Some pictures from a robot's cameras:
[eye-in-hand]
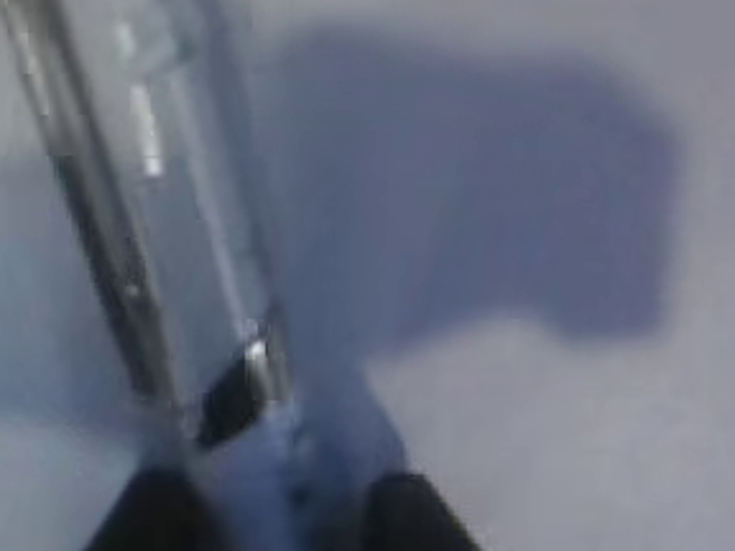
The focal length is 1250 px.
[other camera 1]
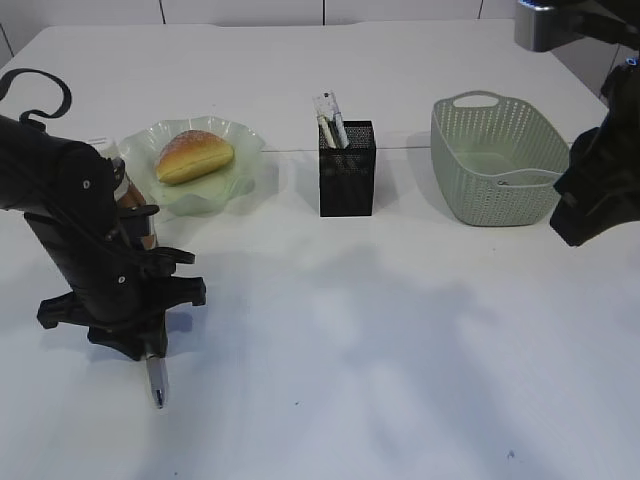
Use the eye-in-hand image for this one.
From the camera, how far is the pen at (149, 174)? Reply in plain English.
The camera is separated from the pen at (149, 174) by 10.1 cm.
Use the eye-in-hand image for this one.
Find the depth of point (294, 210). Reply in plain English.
Point (294, 210) has a depth from the camera of 10.9 cm.
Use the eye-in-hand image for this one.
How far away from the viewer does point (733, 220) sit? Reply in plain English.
The camera is separated from point (733, 220) by 11.7 cm.
